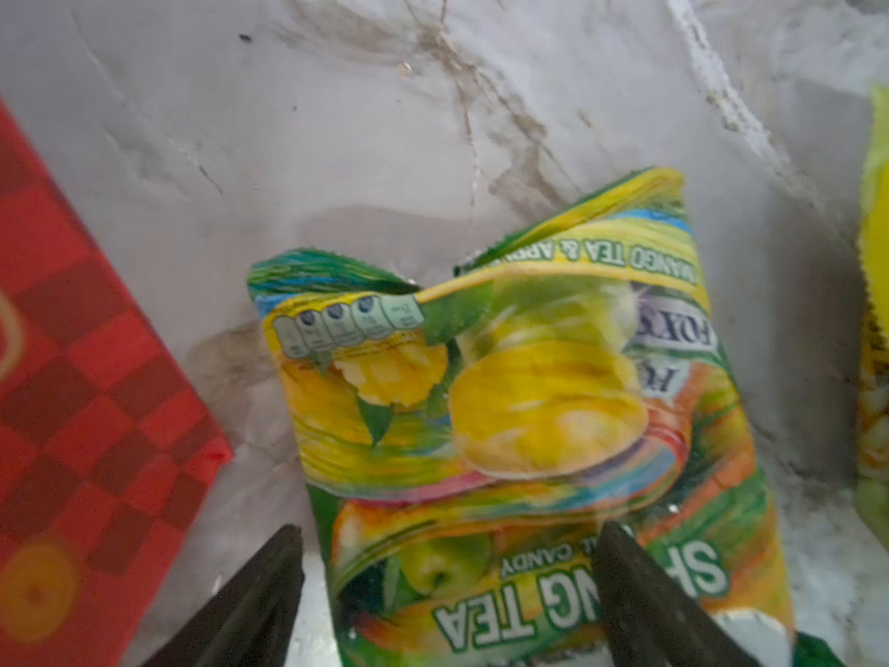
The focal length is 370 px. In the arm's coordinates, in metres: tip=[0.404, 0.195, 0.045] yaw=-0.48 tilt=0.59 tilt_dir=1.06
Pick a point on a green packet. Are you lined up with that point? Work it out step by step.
Green packet: pixel (514, 404)
Spot straight below the gripper: (451, 545)
Error right in the picture ≈ 0.016 m
Error up in the picture ≈ 0.033 m
Picture right, in the arm's axes = (cos(yaw), sin(yaw)) = (cos(-0.48), sin(-0.48)) = (0.887, -0.462)
Picture up, in the arm's axes = (-sin(yaw), cos(yaw)) = (0.462, 0.887)
Move = error right × picture right + error up × picture up = 0.016 × (0.887, -0.462) + 0.033 × (0.462, 0.887) = (0.029, 0.022) m
Target = tip + move = (0.404, 0.195) + (0.029, 0.022) = (0.433, 0.217) m
Length of the move = √(0.029² + 0.022²) = 0.036 m
Lined up (within 0.02 m)? 0.036 ≥ 0.02, so no
